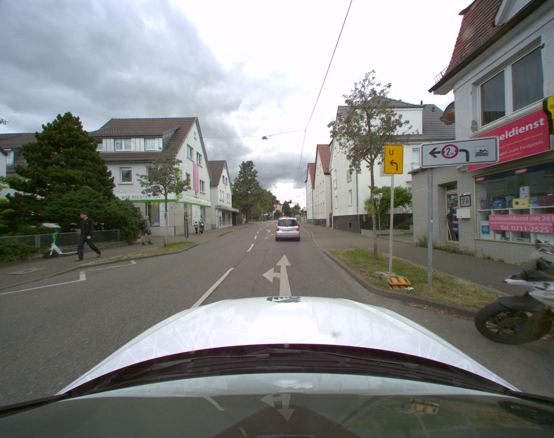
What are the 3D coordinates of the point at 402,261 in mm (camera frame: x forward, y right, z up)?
(6380, 3737, -1334)

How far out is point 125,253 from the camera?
953cm

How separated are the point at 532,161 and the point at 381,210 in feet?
29.5

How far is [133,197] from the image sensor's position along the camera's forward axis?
18297mm

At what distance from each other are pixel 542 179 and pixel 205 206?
26.4 meters

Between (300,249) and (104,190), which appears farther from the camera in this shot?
(104,190)

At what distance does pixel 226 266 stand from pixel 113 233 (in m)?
10.1

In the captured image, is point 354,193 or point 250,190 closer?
point 354,193

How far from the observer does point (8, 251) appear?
7.19 metres

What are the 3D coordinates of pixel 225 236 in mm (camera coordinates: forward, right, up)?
(19481, -5226, -1749)

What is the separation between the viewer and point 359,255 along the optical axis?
24.9ft

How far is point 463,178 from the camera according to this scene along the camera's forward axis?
23.6ft

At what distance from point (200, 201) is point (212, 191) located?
24.9 ft

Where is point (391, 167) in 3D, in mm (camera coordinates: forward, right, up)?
(4526, 2425, 1085)

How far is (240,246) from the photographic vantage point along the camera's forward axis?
450 inches

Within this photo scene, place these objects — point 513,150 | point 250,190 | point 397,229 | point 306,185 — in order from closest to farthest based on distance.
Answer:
point 513,150 < point 397,229 < point 306,185 < point 250,190

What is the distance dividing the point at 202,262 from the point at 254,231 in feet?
59.3

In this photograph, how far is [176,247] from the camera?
10.9 meters

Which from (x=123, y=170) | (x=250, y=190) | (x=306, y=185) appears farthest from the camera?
(x=250, y=190)

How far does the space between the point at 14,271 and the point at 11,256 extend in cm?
146

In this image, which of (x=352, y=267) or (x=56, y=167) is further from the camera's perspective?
(x=56, y=167)

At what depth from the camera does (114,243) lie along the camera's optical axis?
38.7 ft

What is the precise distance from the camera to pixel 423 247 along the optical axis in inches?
358
